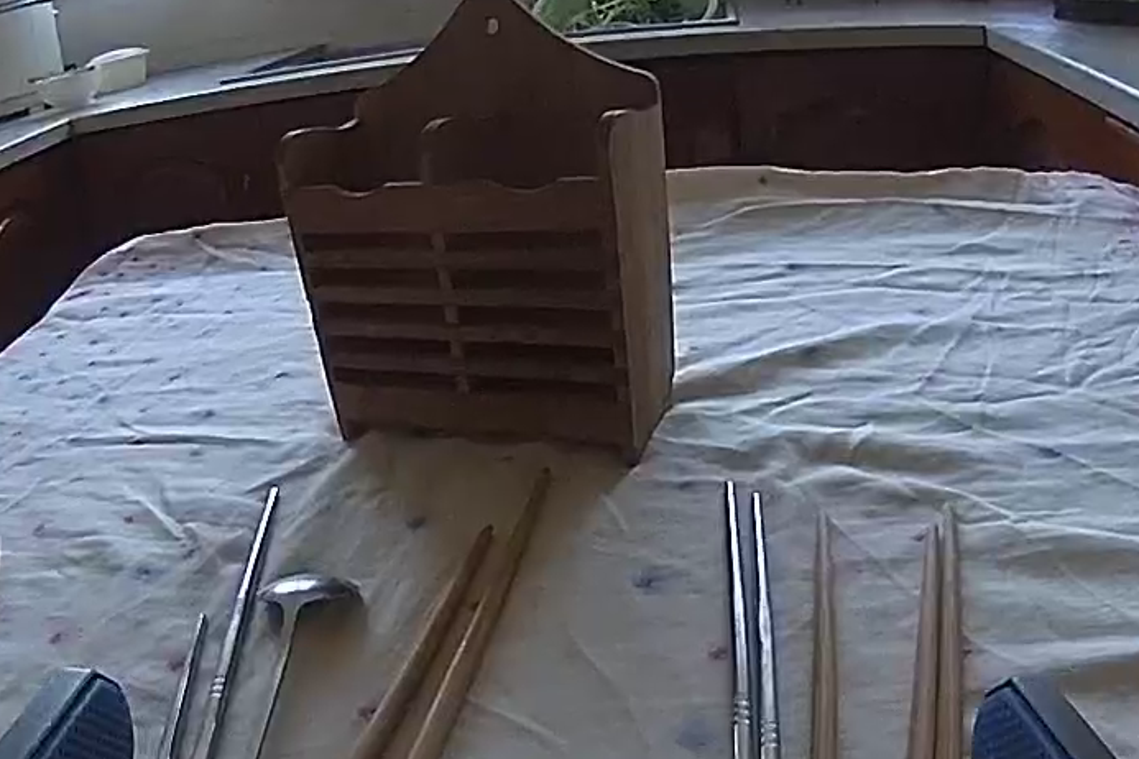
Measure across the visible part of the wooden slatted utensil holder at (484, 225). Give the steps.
True size ≈ 19.1 cm
Edges: (465, 1), (483, 438)
Apparent size = √((483 − 465)² + (438 − 1)²) = 437 px
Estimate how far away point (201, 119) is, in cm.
148.5
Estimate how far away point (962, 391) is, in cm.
42.2
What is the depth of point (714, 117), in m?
1.37
